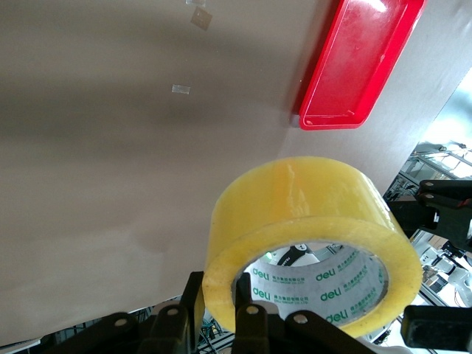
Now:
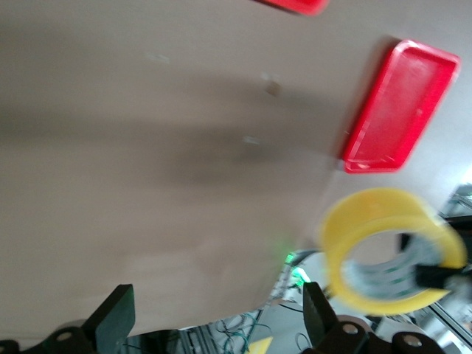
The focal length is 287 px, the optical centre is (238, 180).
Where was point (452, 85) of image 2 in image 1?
[417, 26]
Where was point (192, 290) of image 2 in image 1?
[134, 271]
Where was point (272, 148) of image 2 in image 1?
[210, 100]
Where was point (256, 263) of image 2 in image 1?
[207, 235]
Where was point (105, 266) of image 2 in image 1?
[7, 256]
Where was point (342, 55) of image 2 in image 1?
out of view
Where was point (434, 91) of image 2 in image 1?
[398, 32]
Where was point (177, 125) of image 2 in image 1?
[70, 67]
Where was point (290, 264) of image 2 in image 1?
hidden
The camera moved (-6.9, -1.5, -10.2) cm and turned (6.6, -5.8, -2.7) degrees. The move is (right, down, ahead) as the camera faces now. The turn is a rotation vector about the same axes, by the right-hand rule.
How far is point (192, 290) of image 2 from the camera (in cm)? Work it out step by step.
In image 1: (134, 271)
Lens distortion: small
Corrected for the turn = (134, 271) rotated by (-6.6, 5.8, 2.7) degrees = (157, 301)
Parallax in x = 157 - 192 = -35 px
Pixels from centre = 157 - 238 = -81 px
Depth = (focal length * move right - pixels from centre * move ahead) / parallax = (287 * (-6.9) - (-81) * (-10.2)) / (-35) = (-1980.3 - 826.2) / (-35) = -2806.5 / (-35) = 80.2 cm
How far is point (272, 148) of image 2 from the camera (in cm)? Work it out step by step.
In image 1: (210, 100)
Lens distortion: small
Corrected for the turn = (210, 100) rotated by (-6.6, 5.8, 2.7) degrees = (242, 134)
Parallax in x = 242 - 272 = -30 px
Pixels from centre = 242 - 238 = 4 px
Depth = (focal length * move right - pixels from centre * move ahead) / parallax = (287 * (-6.9) - 4 * (-10.2)) / (-30) = (-1980.3 - (-40.8)) / (-30) = -1939.5 / (-30) = 64.7 cm
